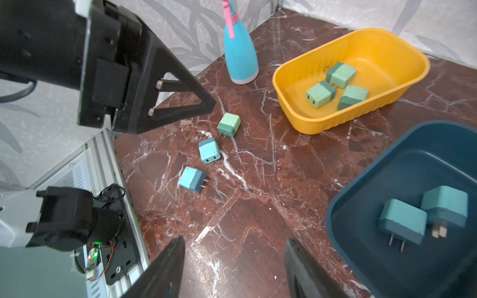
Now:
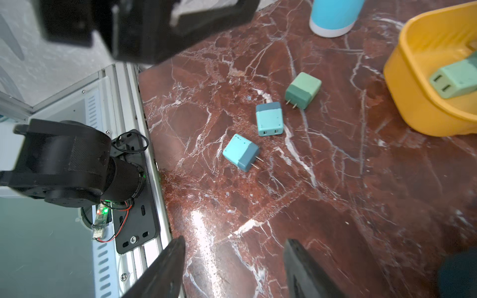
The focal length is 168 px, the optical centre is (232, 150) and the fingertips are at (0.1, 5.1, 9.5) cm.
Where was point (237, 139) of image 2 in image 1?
[187, 170]
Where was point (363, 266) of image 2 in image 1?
[283, 236]
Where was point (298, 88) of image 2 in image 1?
[224, 124]
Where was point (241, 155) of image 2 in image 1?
[191, 181]
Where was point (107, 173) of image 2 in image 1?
[92, 218]
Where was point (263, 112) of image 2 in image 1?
[203, 146]
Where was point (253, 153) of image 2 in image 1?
[199, 177]
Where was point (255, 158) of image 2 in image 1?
[203, 180]
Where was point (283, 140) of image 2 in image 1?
[222, 162]
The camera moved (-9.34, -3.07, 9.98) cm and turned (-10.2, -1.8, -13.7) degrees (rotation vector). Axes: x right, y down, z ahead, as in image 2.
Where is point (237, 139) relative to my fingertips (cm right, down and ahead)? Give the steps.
In image 1: (187, 170)
Lens distortion: small
With the camera's turn undone = (187, 170) rotated by (10.2, 1.8, 13.7) degrees = (193, 130)
Disparity in x = 193 - 237 = -44 px
Pixels from centre = 193 - 232 = -39 px
Depth = (focal length × move right - pixels from centre × move ahead) / disparity = (168 × (-9.34) - (-39) × 9.98) / (-44) = (-1569.12 - (-389.22)) / (-44) = -1179.9 / (-44) = 26.8 cm
Right of the camera ≈ 0.8 cm
Down from the camera ≈ -1.5 cm
From the fingertips = (right, down, depth) - fingertips = (0.8, -1.5, 26.8) - (0.1, 5.1, 9.5) = (0.7, -6.6, 17.3) cm
Between the fingers? no
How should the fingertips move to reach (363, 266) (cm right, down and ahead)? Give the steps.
In image 1: (283, 236)
Lens distortion: small
With the camera's turn undone = (283, 236) rotated by (10.2, 1.8, 13.7) degrees = (268, 211)
Disparity in x = 268 - 363 = -95 px
Pixels from centre = 268 - 232 = 36 px
Depth = (focal length × move right - pixels from centre × move ahead) / disparity = (168 × (-9.34) - 36 × 9.98) / (-95) = (-1569.12 - 359.28) / (-95) = -1928.4 / (-95) = 20.3 cm
Right of the camera ≈ 15.8 cm
Down from the camera ≈ 13.1 cm
From the fingertips = (right, down, depth) - fingertips = (15.8, 13.1, 20.3) - (0.1, 5.1, 9.5) = (15.7, 8.0, 10.8) cm
Between the fingers? no
